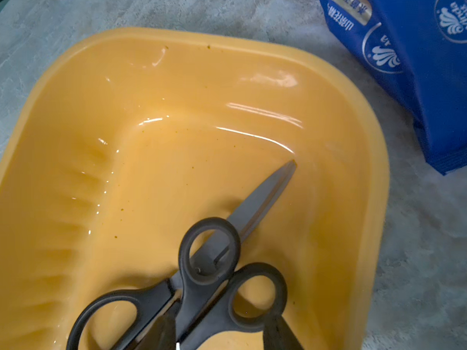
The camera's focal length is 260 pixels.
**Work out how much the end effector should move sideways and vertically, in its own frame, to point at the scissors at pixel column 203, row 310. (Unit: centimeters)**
0.5 cm to the left, 2.5 cm down

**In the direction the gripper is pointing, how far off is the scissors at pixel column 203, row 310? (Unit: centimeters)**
~2.8 cm

